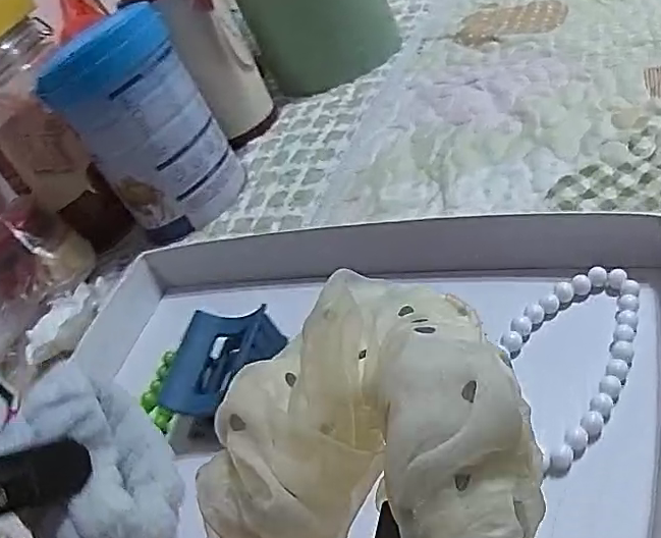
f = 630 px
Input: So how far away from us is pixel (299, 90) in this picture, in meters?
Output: about 0.592 m
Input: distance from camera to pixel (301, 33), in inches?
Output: about 21.7 in
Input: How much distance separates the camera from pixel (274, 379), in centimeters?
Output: about 14.0 cm
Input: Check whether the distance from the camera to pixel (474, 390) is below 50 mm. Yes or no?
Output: no
